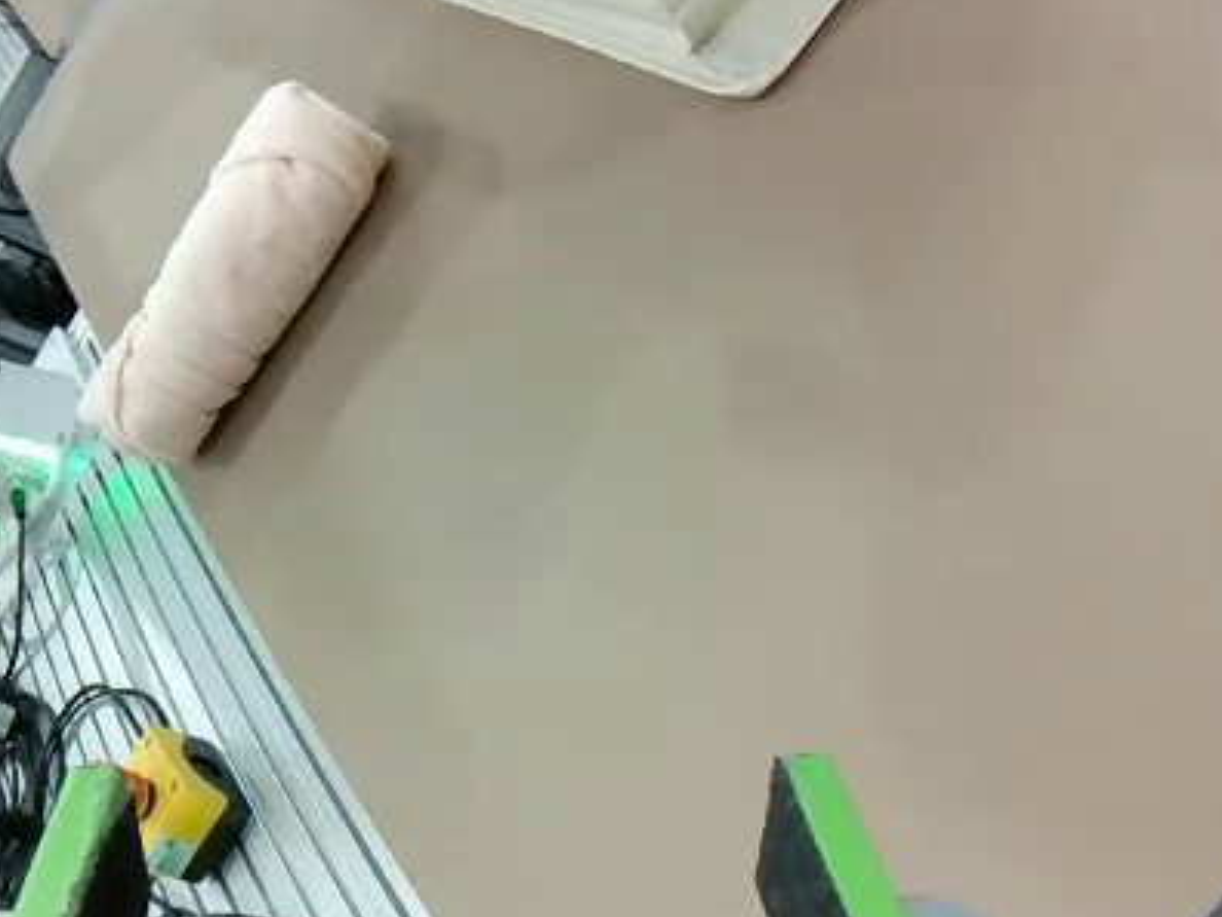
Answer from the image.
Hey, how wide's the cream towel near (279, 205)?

2.8 in

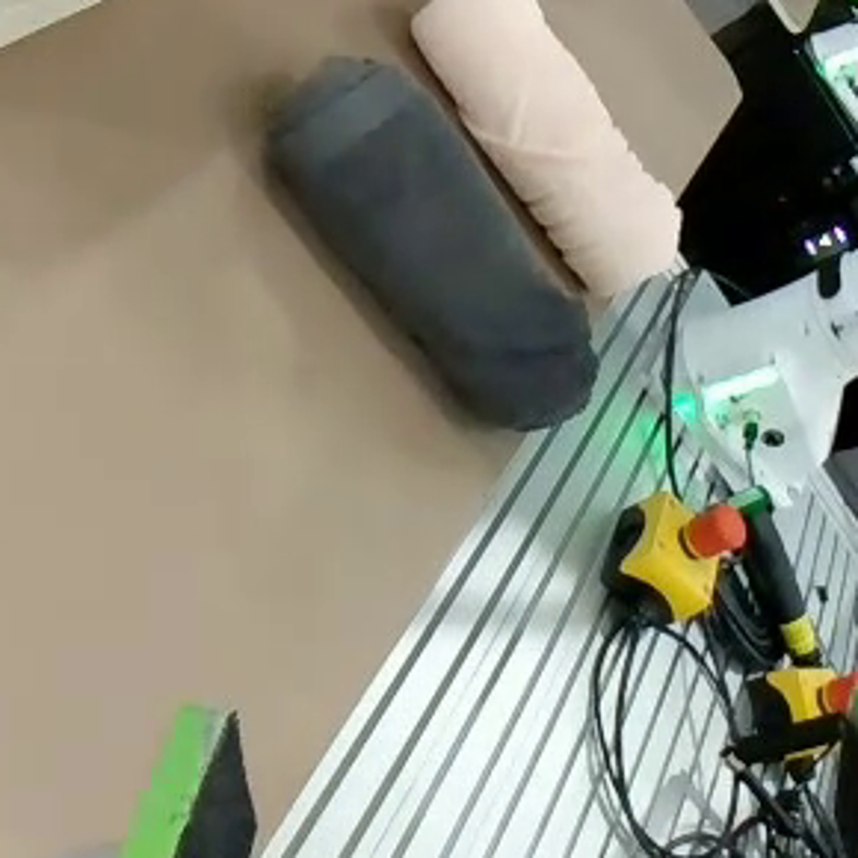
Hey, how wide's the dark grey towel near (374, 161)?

3.0 in

